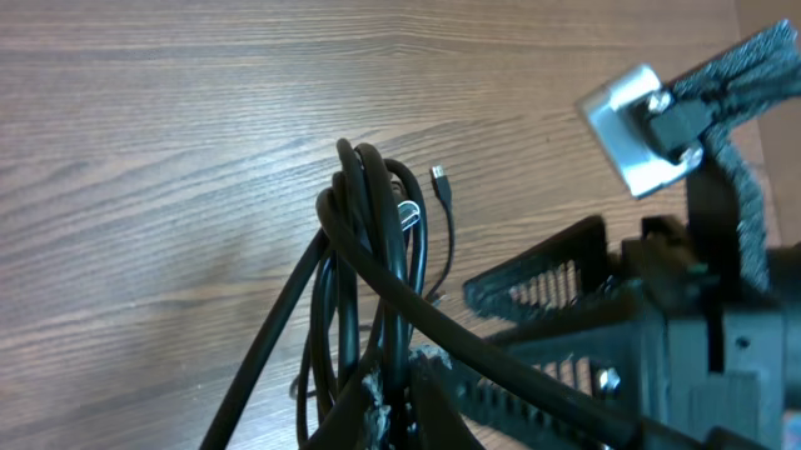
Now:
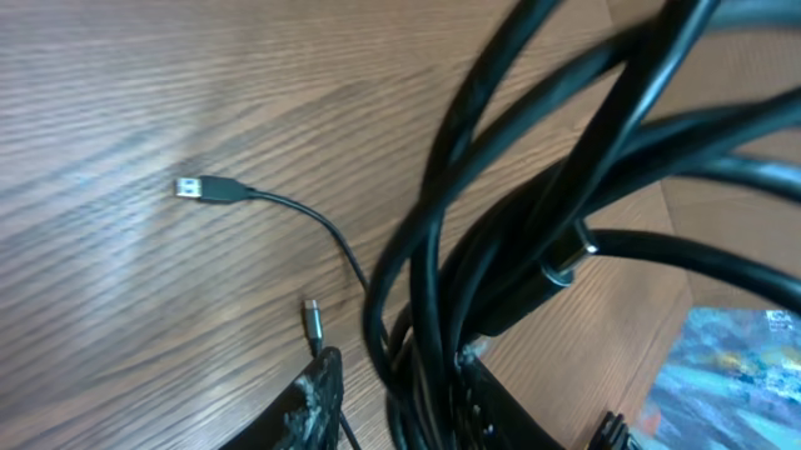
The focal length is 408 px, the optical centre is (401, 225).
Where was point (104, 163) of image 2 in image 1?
[279, 154]
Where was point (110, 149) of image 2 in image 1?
[284, 146]
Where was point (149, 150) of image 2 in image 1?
[305, 150]
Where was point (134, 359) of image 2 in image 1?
[269, 273]
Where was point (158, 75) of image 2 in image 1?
[320, 105]
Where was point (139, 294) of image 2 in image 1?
[280, 235]
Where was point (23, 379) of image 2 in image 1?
[216, 265]
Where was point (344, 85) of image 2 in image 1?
[443, 123]
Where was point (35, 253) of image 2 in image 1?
[236, 198]
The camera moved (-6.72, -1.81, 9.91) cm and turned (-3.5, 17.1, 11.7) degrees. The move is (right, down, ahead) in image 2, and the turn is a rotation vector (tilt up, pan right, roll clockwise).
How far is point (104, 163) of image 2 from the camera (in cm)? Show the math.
In image 1: (279, 154)
Lens distortion: small
Without the rotation = (279, 154) rotated by (3.5, -17.1, -11.7) degrees = (109, 159)
Disparity in x = 109 - 104 = 5 px, too small to triangulate
Estimated depth ≈ 23.0 cm
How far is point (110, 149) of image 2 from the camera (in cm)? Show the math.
In image 1: (284, 146)
Lens distortion: small
Without the rotation = (284, 146) rotated by (3.5, -17.1, -11.7) degrees = (113, 149)
Disparity in x = 113 - 110 = 3 px, too small to triangulate
Estimated depth ≈ 23.3 cm
